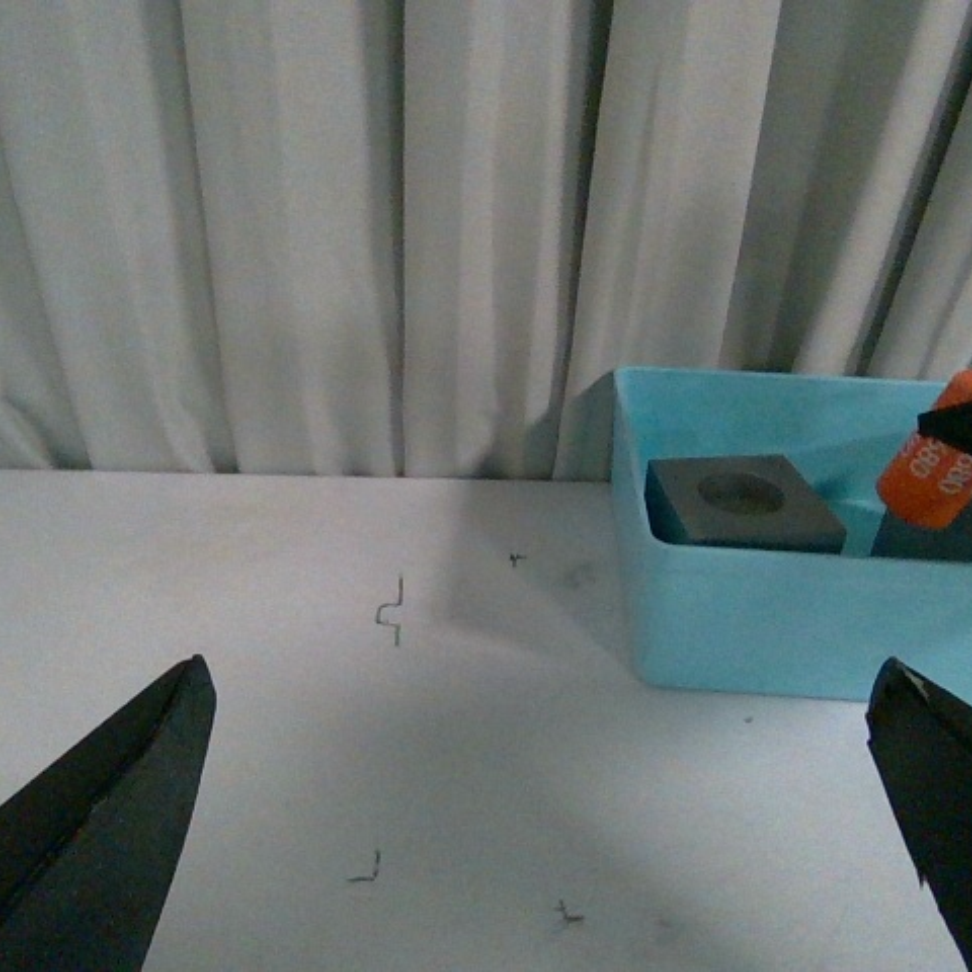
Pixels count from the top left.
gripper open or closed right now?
The gripper is open, with its two fingers spread wide apart.

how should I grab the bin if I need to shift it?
Grip a side wall, keep it level

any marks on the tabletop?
Yes, there are a few thin dark pen-like lines drawn on the white surface.

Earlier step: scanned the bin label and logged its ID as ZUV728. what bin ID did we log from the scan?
The logged bin ID was ZUV728.

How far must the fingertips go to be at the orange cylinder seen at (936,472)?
Around 17 in

